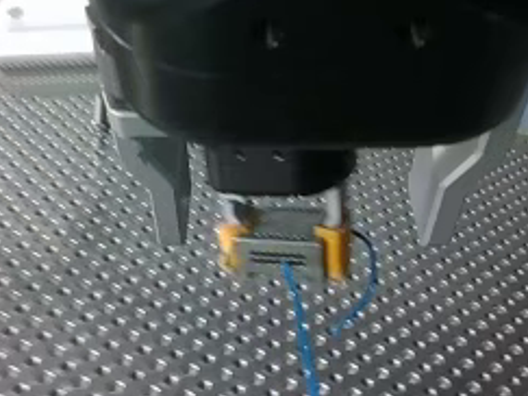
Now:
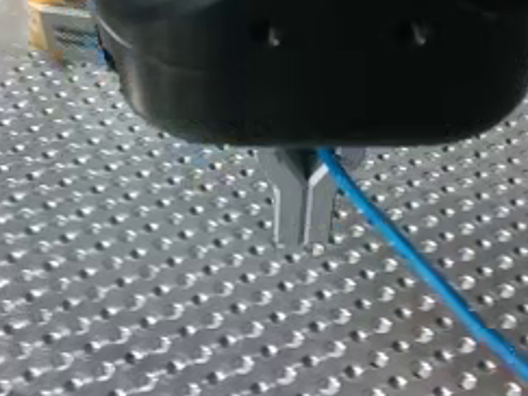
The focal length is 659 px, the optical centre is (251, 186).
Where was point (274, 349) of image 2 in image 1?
[31, 387]
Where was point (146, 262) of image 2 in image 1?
out of view
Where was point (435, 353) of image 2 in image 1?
[169, 379]
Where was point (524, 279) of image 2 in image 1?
[249, 319]
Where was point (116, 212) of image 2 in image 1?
out of view
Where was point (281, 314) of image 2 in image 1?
[41, 359]
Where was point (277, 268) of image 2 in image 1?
[42, 323]
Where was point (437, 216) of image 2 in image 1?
[186, 274]
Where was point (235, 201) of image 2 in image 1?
[10, 269]
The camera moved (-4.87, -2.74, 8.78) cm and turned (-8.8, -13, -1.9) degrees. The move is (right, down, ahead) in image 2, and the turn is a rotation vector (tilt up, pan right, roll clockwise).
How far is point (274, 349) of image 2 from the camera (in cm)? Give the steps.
Match in image 1: (31, 387)
Lens distortion: small
With the camera's turn undone = (31, 387) rotated by (8.8, 13, 1.9) degrees = (188, 269)
Disparity in x = 188 − 274 = -86 px
Pixels from centre = 188 − 251 = -63 px
Depth = (focal length × move right − pixels from centre × move ahead) ÷ disparity = (659 × (-4.87) − (-63) × 8.78) ÷ (-86) = (-3209.33 − (-553.14)) ÷ (-86) = -2656.19 ÷ (-86) = 30.9 cm
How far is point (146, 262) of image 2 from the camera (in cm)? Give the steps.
Match in image 1: out of view, so can't triangulate
Estimated depth ≈ 34.9 cm
